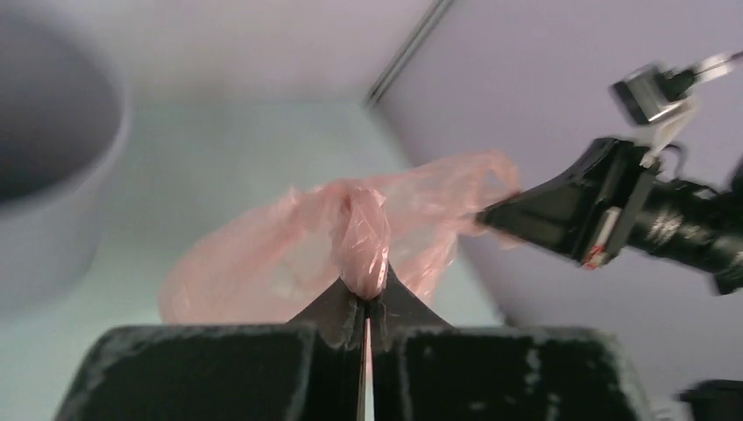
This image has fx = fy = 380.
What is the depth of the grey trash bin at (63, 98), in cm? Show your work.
Real size ≈ 27.9 cm
Opposite edges: (65, 31), (65, 286)
Apparent size = 286 - 31 = 255 px
Distance = focal length · real size / apparent size = 380 · 27.9 / 255 = 41.6 cm
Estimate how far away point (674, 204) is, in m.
0.280
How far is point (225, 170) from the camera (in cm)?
69.7
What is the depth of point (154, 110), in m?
0.685
